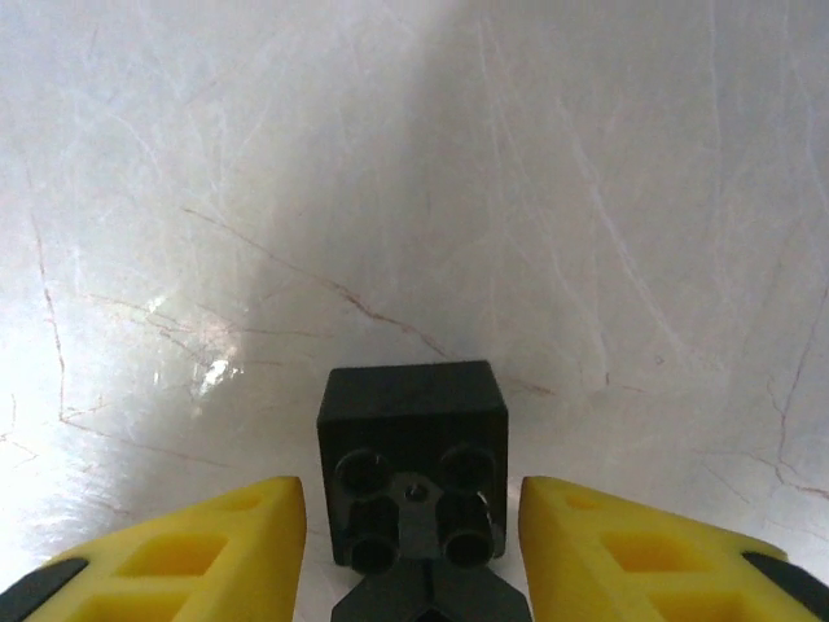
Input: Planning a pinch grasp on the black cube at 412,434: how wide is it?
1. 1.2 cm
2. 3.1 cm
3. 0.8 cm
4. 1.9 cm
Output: 2.
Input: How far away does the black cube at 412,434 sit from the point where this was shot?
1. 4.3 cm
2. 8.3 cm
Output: 2.
